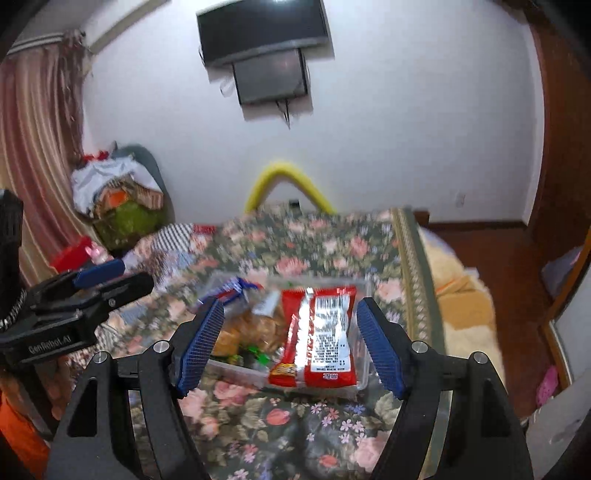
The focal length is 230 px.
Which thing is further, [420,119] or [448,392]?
[420,119]

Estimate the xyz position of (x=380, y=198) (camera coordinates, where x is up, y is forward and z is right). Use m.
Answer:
(0.307, 1.385, 0.600)

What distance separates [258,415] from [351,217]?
61.5 centimetres

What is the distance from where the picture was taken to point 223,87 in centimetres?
110.2

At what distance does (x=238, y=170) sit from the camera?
140.5 centimetres

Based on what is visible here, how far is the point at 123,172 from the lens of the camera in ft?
3.892

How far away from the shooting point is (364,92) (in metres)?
1.026

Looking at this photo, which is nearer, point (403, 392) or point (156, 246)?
point (403, 392)

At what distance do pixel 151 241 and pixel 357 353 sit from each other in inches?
42.52

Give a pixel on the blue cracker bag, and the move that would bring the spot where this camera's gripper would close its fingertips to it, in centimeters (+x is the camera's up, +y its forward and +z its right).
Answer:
(231, 288), offset (-2.2, 17.1, -7.9)

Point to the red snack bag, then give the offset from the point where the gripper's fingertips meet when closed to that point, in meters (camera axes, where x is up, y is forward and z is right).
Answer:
[319,332], offset (-0.053, 0.091, 0.030)

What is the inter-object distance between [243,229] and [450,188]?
4.682 ft

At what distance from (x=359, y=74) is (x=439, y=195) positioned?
0.947 meters

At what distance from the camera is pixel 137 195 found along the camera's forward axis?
4.185ft

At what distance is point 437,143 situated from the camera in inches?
43.30

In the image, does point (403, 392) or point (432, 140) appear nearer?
point (403, 392)

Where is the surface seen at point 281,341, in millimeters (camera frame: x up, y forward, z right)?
(-120, 268, -9)

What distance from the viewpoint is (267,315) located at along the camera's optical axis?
0.269m

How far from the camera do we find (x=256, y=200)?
1.489m

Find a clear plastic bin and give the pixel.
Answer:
(364, 373)
